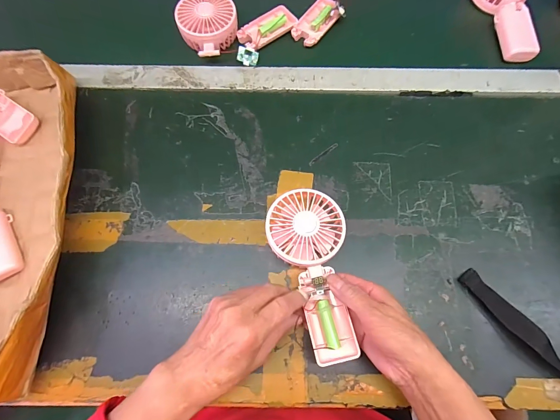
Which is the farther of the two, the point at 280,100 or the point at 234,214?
the point at 280,100

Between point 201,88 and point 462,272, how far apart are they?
42.4cm

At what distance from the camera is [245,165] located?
39.5 cm

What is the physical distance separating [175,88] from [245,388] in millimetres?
401

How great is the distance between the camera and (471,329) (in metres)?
0.330

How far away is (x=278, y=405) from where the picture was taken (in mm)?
306

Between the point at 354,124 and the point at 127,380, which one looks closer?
the point at 127,380

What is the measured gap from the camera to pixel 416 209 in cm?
37.6

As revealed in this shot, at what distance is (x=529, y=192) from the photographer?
38.3 cm

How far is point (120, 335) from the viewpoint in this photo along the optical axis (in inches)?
12.80

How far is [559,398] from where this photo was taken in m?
0.308

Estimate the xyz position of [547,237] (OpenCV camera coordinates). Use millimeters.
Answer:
(332, 34, 364)

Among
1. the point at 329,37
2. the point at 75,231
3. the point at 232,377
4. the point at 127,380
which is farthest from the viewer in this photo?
the point at 329,37

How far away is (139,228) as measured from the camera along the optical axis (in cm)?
36.5

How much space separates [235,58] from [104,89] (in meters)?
0.195

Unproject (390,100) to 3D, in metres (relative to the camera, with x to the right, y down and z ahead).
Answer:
(0.162, -0.161, 0.427)

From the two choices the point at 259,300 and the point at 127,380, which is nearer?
the point at 259,300

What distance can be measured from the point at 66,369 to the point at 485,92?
636mm

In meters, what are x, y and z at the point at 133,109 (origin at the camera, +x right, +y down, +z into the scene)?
(-0.209, -0.142, 0.416)

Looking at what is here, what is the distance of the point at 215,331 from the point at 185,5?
447mm

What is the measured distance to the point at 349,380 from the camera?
1.026 ft

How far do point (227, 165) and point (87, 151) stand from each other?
18.9 cm

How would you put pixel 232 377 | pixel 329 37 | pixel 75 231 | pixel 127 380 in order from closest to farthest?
pixel 232 377
pixel 127 380
pixel 75 231
pixel 329 37
